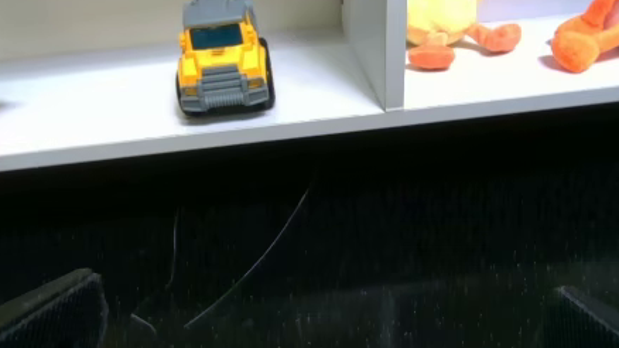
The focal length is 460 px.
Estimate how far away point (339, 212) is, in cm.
36.0
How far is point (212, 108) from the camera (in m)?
0.292
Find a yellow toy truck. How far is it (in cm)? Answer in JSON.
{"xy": [222, 81], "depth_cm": 28.2}
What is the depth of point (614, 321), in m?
0.079
